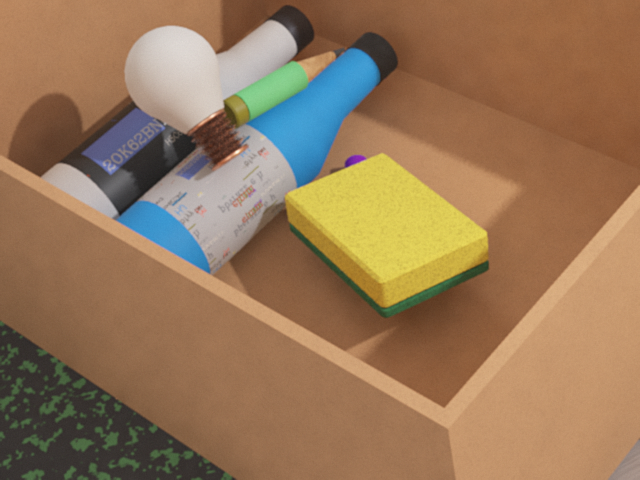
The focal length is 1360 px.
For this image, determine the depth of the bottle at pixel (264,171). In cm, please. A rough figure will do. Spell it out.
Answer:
Seventy-seven centimetres.
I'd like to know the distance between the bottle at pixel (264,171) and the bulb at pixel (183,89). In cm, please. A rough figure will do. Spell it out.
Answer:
Seven centimetres.
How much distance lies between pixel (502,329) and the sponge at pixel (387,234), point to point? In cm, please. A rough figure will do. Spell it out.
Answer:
Eight centimetres.
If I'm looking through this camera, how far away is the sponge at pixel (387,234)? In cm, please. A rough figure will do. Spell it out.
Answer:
Seventy-two centimetres.
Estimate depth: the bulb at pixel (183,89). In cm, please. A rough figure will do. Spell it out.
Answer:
Seventy-three centimetres.
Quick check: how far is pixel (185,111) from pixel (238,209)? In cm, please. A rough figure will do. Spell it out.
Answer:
Six centimetres.
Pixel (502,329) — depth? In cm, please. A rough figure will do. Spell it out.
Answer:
Seventy-three centimetres.
